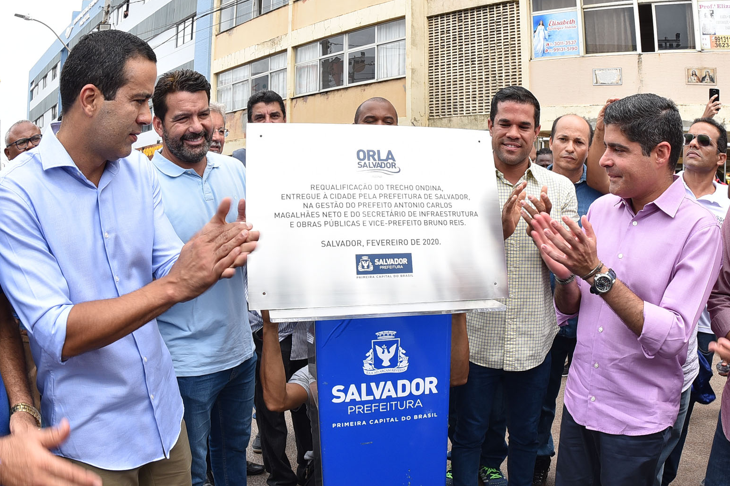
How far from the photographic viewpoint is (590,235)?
194 cm

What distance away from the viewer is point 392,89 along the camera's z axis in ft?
42.8

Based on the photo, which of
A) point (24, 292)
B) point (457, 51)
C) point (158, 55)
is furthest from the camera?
point (158, 55)

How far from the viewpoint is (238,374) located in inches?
98.6

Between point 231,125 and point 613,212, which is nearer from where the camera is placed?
point 613,212

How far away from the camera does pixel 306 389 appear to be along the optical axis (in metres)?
2.15

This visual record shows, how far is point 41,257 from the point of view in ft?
4.99

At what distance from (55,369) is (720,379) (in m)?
5.60

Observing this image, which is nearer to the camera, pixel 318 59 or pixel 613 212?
pixel 613 212

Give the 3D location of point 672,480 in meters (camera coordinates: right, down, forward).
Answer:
(1.87, 1.44, 3.22)

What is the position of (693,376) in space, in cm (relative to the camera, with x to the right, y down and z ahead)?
(154, 63, 249)

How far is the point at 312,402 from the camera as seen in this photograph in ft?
6.75

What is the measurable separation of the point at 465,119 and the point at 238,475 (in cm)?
1074

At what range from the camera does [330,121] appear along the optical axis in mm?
14030

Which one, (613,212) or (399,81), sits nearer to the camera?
(613,212)

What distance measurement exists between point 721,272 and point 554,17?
10.9m

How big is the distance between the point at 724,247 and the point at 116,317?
2.22 m

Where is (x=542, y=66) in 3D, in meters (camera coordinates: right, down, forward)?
(3.82, -3.80, 11.39)

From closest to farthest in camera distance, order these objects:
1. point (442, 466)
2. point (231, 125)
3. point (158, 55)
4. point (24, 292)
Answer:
point (24, 292) → point (442, 466) → point (231, 125) → point (158, 55)

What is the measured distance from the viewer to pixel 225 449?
2583mm

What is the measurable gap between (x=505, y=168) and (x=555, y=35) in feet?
32.6

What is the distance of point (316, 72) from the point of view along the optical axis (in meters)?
14.7

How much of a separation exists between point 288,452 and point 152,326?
2428 millimetres
